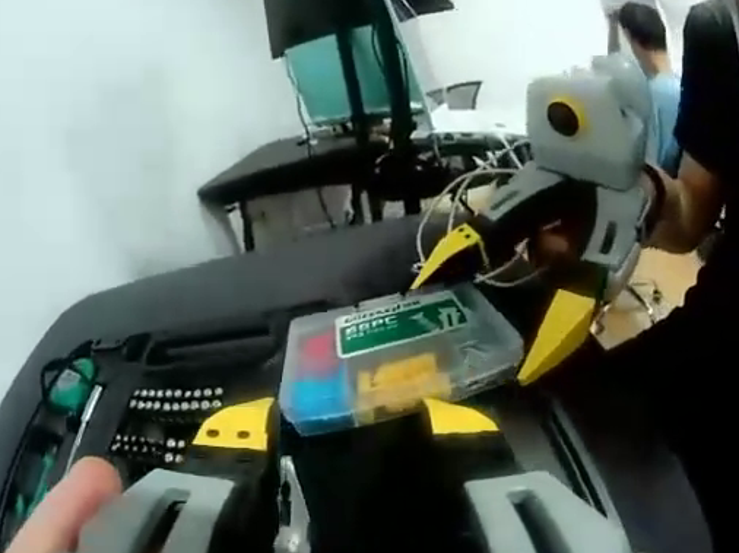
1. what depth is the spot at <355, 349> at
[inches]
5.9 in
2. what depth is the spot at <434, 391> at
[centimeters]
12.2 cm
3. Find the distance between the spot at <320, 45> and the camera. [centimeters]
66.5 cm
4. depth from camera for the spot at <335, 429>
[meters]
0.122 m
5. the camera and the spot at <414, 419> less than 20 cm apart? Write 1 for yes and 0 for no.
1
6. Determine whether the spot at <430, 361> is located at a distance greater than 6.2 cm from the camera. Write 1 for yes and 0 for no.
1
